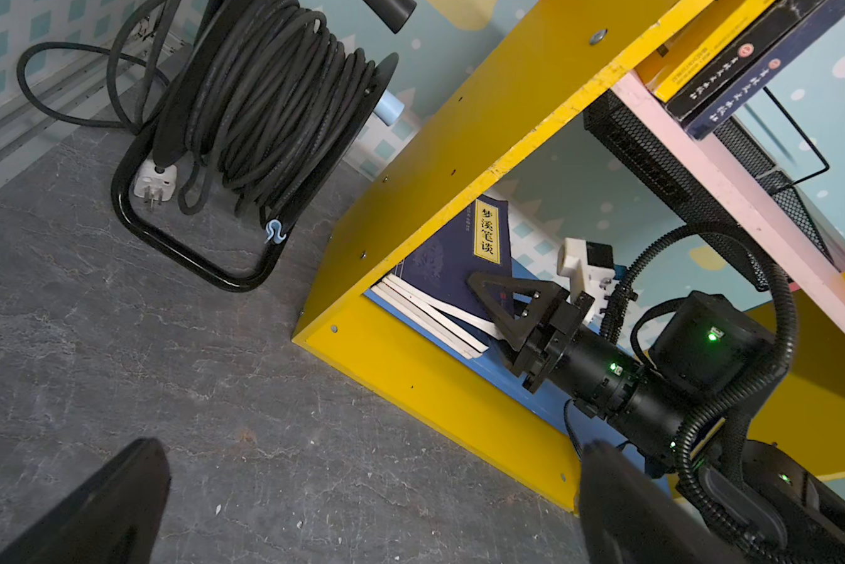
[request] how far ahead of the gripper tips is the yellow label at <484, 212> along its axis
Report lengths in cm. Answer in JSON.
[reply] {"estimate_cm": 37.2}
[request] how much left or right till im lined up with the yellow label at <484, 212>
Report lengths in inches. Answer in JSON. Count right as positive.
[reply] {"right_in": 5.3}
